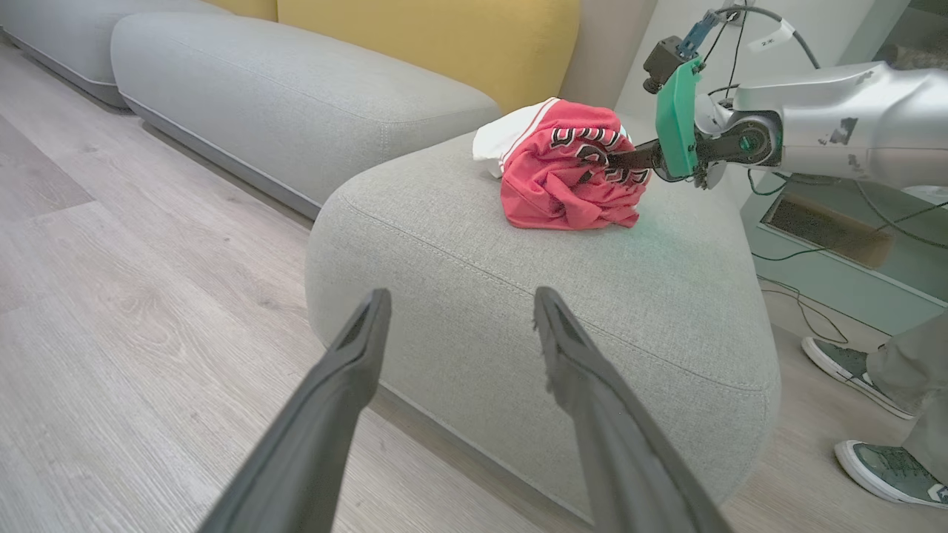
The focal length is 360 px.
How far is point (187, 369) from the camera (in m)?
0.566
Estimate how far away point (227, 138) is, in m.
0.927
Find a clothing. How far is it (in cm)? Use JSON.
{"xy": [544, 146], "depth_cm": 38.7}
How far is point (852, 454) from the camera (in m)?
0.654
